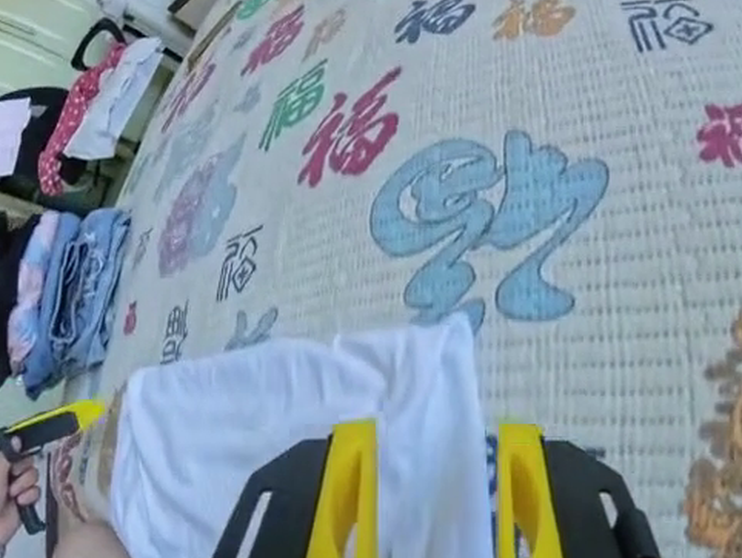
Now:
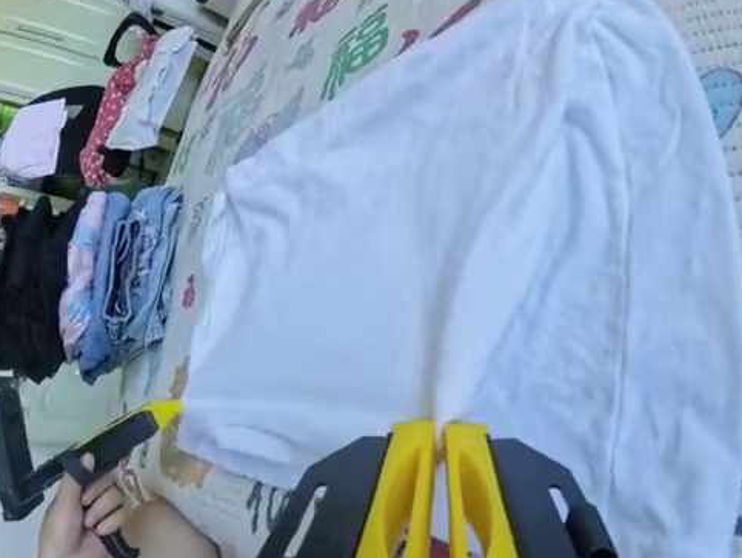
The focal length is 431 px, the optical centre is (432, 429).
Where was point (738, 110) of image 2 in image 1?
[596, 201]
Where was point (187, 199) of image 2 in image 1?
[134, 224]
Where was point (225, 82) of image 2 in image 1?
[182, 105]
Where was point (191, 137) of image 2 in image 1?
[145, 158]
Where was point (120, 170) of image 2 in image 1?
[76, 177]
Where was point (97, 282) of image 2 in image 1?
[45, 302]
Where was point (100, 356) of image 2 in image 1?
[44, 374]
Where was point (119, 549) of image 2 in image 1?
moved
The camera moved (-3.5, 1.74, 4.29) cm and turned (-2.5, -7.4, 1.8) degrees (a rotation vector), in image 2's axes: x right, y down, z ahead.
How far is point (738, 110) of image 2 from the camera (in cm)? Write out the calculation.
Same point in image 1: (596, 201)
Lens distortion: too large to triangulate
Depth by eye ≈ 13.4 cm
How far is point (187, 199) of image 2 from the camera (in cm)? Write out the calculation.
Same point in image 1: (134, 224)
Lens distortion: too large to triangulate
Depth by eye ≈ 56.4 cm
